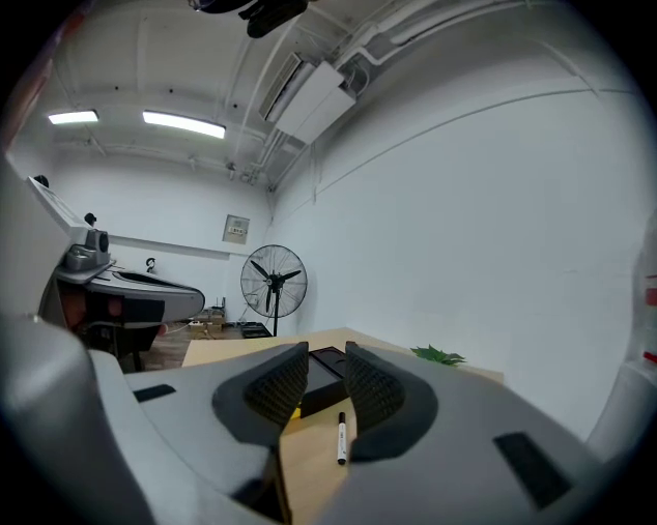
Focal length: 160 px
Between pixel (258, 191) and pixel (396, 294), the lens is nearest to pixel (396, 294).
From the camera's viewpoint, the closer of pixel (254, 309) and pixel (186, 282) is pixel (254, 309).
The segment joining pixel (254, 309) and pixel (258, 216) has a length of two hundred twelve centimetres.
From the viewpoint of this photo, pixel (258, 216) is two hundred ninety-seven centimetres away.
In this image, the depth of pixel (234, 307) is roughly two hundred sixty-four centimetres.
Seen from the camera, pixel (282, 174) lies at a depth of two hundred sixty centimetres.
